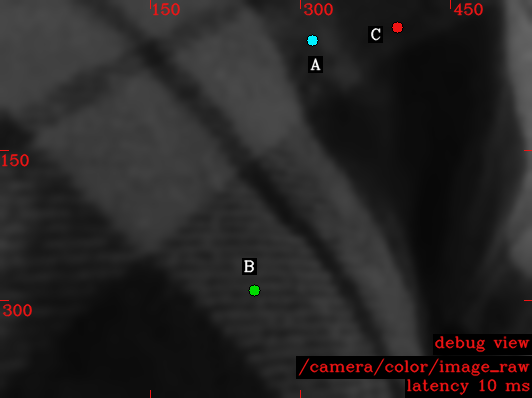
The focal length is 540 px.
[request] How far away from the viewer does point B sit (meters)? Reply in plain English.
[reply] The distance between the lens and point B is 0.061 m.
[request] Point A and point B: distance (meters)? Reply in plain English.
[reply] Taking depth into account, point A and point B are 0.035 m apart.
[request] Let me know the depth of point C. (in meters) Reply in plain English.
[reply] Point C is at a depth of 0.079 m.
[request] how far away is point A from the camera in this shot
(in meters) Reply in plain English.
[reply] The camera sees point A at a depth of 0.073 m.
